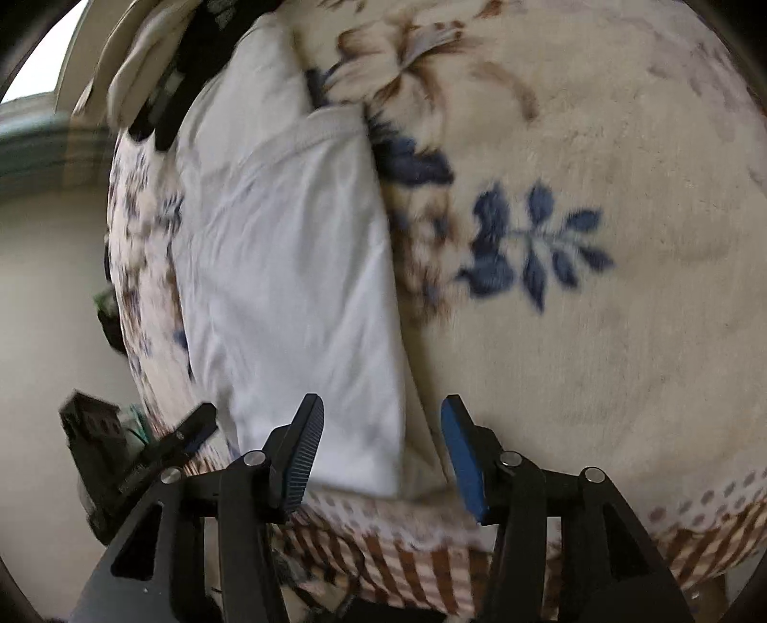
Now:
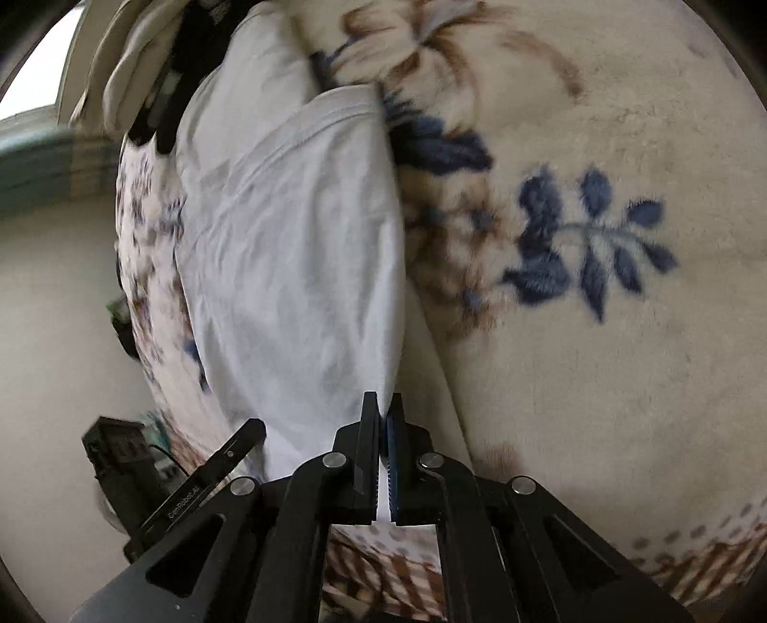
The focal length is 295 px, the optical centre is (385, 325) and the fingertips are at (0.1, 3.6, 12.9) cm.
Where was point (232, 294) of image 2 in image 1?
[227, 281]
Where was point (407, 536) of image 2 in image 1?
[378, 512]
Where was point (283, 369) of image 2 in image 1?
[270, 351]
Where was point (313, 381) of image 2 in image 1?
[296, 362]
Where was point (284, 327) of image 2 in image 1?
[275, 310]
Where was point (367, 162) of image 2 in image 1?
[357, 170]
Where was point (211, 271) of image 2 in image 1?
[207, 260]
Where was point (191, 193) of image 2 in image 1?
[190, 190]
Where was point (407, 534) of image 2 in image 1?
[378, 510]
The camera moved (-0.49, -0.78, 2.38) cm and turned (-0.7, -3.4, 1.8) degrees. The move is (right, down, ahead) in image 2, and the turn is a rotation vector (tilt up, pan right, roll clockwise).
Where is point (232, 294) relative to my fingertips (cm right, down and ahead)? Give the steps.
In image 1: (227, 281)
Lens distortion: too large to triangulate
Depth ≈ 17.8 cm
Right of the camera ≈ -10.3 cm
Down from the camera ≈ -2.1 cm
Offset = (right, down, depth) - fingertips = (-10.3, -2.1, 17.8) - (0.1, 3.6, 12.9) = (-10.4, -5.7, 4.9) cm
Between the fingers? no
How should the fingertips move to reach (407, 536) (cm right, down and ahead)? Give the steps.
In image 1: (378, 512)
Lens distortion: too large to triangulate
Depth ≈ 15.3 cm
Right of the camera ≈ 1.4 cm
Down from the camera ≈ 13.5 cm
Offset = (right, down, depth) - fingertips = (1.4, 13.5, 15.3) - (0.1, 3.6, 12.9) = (1.3, 9.9, 2.4) cm
Between the fingers? no
